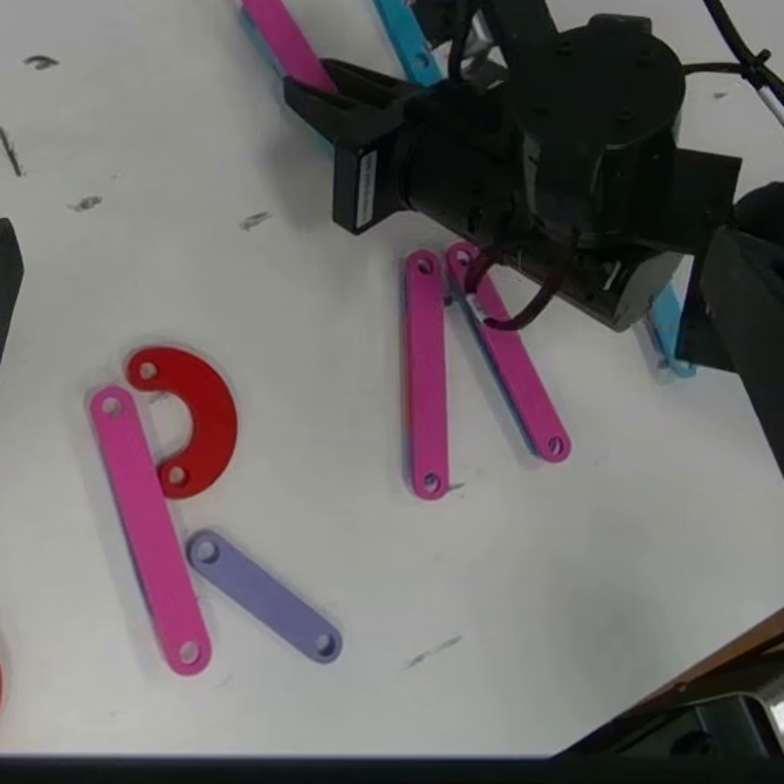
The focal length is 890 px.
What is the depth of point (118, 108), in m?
0.447
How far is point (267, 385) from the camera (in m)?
0.439
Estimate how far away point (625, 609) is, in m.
0.480
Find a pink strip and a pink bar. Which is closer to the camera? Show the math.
Pink strip: at (158, 559), depth ≈ 38.9 cm
Pink bar: at (426, 288), depth ≈ 47.1 cm
Compare the depths: 38.9 < 47.1
Closer to the camera: pink strip
